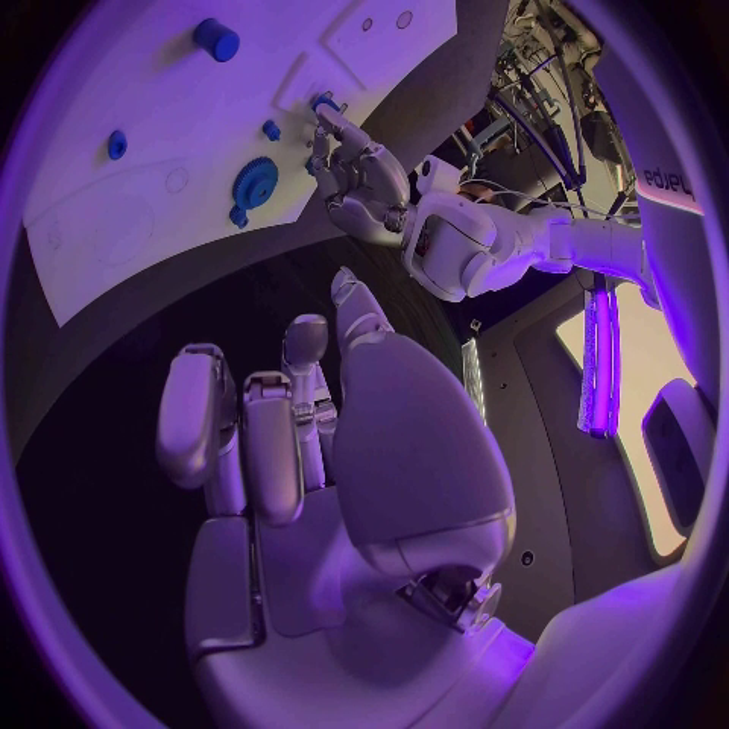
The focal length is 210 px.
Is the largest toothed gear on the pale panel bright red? No, the largest toothed gear on the pale panel is blue.
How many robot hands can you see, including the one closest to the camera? You can see two robot hands.
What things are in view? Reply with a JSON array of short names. ["pale panel", "gears", "cylinder", "robot hand", "robot arm", "glowing light strip", "cables"]
What is the direct line distance between the gear near (251, 183) and the spot at pixel (506, 406)? In centimetres, please. 203.9
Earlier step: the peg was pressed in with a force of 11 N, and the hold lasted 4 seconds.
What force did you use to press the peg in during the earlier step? You pressed the peg in with a force of 11 N.
